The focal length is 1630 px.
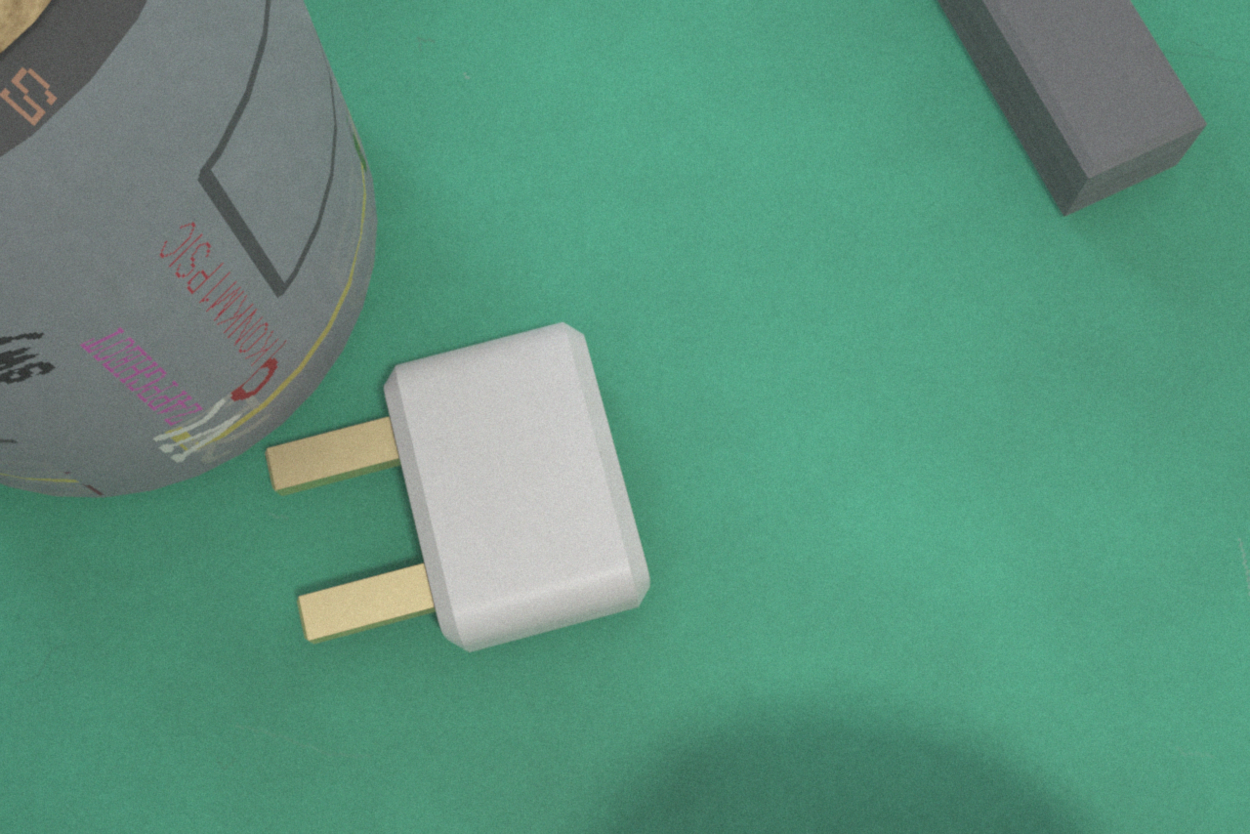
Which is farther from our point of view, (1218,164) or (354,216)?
(1218,164)

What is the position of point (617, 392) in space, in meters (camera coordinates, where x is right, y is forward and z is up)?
(-0.001, 0.244, 0.004)

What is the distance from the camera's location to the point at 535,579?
8.68 inches

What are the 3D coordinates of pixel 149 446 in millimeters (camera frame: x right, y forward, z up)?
(-63, 217, -4)

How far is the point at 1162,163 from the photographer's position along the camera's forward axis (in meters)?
0.24

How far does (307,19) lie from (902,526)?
109 mm

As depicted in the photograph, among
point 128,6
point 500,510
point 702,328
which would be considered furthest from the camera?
point 702,328

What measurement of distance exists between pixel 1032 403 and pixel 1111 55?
0.171ft

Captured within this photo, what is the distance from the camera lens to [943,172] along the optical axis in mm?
252

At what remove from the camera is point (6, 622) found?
0.776 feet

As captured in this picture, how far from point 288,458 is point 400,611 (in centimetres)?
2.8

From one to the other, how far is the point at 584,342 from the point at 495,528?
0.098ft

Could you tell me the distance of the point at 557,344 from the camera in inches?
9.03

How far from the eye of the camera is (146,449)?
0.715 ft

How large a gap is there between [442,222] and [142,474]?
6.0 cm

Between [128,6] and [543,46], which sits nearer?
[128,6]

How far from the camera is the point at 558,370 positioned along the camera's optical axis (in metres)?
0.23

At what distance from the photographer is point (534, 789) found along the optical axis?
22.9 cm

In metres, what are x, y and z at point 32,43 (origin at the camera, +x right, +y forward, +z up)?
(-0.051, 0.140, 0.032)

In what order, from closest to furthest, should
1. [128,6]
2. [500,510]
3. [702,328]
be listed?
[128,6], [500,510], [702,328]

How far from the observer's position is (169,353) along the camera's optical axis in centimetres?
19.4

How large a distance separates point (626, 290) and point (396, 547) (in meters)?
0.05
